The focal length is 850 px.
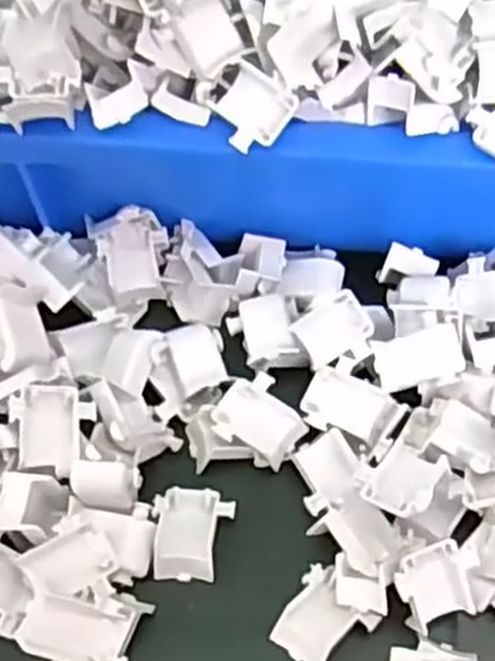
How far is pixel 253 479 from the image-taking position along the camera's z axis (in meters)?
0.32

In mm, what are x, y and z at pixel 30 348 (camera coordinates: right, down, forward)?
(-82, 8, 333)

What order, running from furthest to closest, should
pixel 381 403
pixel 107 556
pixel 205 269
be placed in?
pixel 205 269
pixel 381 403
pixel 107 556

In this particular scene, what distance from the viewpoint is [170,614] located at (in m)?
0.30

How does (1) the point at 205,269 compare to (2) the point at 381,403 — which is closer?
(2) the point at 381,403

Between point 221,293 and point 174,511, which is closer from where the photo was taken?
point 174,511

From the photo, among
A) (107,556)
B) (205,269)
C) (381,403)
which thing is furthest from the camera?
(205,269)

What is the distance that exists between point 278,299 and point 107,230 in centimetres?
7.7

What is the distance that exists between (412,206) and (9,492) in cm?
19.6

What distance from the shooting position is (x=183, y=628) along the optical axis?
294 millimetres

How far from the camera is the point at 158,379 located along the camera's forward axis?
1.119ft

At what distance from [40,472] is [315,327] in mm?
115

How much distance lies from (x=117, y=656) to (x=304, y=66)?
8.39 inches

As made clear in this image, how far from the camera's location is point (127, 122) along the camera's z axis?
1.034 ft

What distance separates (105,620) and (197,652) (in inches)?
1.34

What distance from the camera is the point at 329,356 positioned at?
330mm

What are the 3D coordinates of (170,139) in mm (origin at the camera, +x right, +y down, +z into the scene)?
(-27, -68, 318)

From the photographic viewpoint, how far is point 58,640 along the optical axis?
0.28m

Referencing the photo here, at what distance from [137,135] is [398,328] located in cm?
12.3

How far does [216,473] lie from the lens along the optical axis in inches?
12.72

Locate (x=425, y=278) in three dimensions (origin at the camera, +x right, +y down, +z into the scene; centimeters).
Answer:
(7.2, -2.1, 34.4)

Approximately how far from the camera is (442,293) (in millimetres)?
339
